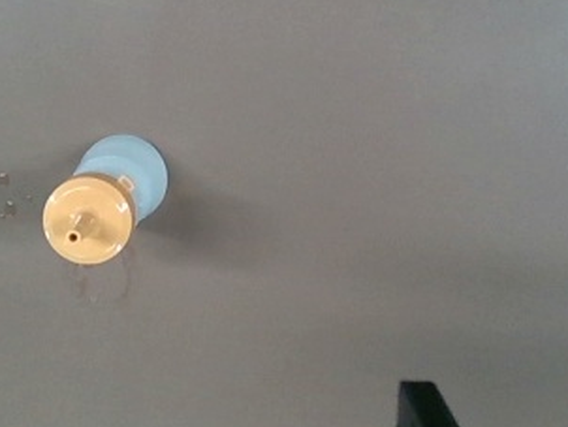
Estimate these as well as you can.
- The point at x=373, y=403: more than 450 mm from the lens or not? (Y/N)
- Y
- Please tell me the depth of the point at x=284, y=72 as seen from the camera.
- about 574 mm
- Judging from the image, how far is the point at x=284, y=72 from the point at x=386, y=149?
- about 103 mm
- What distance separates the point at x=189, y=300 from the camera?
- about 609 mm
- How far is the point at x=371, y=279 from where the picture was taken?
- about 616 mm
- Camera-to-point at x=104, y=266 range?
- about 598 mm
